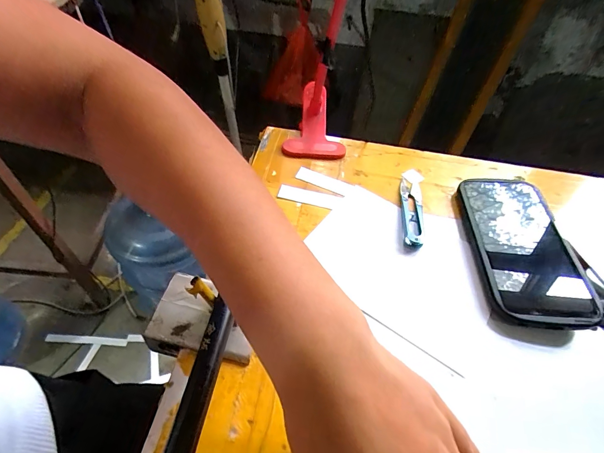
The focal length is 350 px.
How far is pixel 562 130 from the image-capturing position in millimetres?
1353

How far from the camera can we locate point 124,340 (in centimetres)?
94.6

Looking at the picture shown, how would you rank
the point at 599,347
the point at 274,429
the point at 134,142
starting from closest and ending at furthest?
1. the point at 134,142
2. the point at 274,429
3. the point at 599,347

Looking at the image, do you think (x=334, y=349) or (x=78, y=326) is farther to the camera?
(x=78, y=326)

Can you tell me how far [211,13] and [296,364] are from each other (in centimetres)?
111.3

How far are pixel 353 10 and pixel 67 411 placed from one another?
4.221ft

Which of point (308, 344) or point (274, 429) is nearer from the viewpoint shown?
point (308, 344)

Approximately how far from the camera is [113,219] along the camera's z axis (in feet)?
2.605

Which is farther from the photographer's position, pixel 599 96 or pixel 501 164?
pixel 599 96

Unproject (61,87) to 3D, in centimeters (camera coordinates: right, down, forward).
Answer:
(-13.2, -7.7, 18.6)

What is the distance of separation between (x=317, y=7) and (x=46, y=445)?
1321 mm

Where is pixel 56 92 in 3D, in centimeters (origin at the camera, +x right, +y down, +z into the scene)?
(-13.5, -7.3, 18.5)

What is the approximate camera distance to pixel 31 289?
41.29 inches

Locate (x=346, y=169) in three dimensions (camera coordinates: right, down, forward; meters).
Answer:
(0.051, -0.066, 0.401)

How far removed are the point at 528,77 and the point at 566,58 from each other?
0.353ft

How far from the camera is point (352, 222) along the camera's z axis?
1.131 feet

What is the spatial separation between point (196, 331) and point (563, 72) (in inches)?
57.47

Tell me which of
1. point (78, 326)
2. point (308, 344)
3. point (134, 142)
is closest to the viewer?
point (308, 344)

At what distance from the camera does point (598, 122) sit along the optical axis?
4.239 ft

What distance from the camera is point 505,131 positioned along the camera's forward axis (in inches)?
56.26

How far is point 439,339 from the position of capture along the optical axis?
10.82 inches

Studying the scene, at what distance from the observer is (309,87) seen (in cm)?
44.3

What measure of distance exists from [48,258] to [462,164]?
1347 mm
